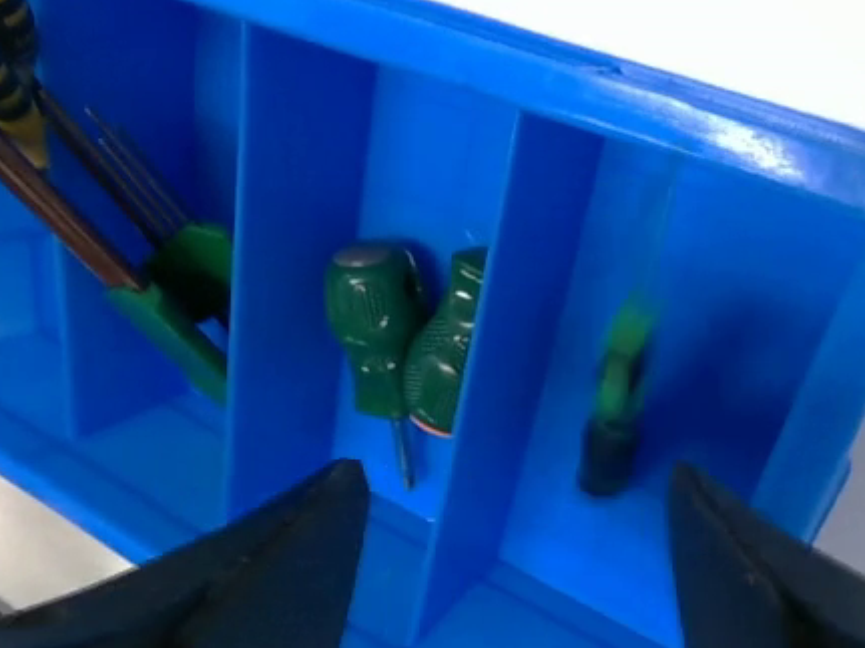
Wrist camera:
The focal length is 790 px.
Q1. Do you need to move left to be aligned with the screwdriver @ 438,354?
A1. yes

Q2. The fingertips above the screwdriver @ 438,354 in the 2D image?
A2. no

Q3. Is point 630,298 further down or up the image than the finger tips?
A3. up

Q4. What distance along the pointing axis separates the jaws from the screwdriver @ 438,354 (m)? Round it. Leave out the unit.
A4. 0.08

